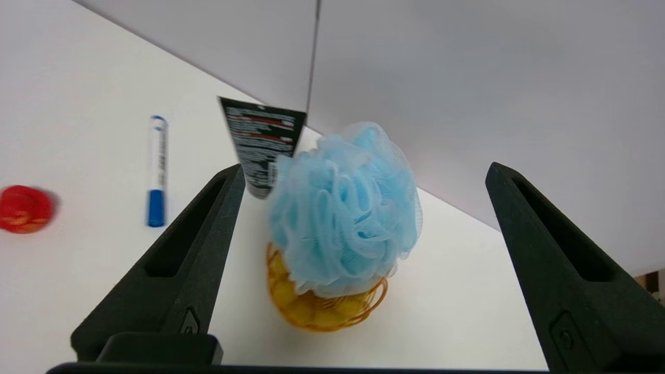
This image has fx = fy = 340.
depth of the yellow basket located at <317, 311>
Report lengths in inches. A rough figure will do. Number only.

12

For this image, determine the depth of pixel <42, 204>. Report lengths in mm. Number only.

333

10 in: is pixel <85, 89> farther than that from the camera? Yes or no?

Yes.

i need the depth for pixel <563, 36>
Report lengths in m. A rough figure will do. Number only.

0.24

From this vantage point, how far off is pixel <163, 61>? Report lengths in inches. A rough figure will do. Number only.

19

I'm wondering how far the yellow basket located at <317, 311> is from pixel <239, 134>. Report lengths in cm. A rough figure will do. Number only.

18

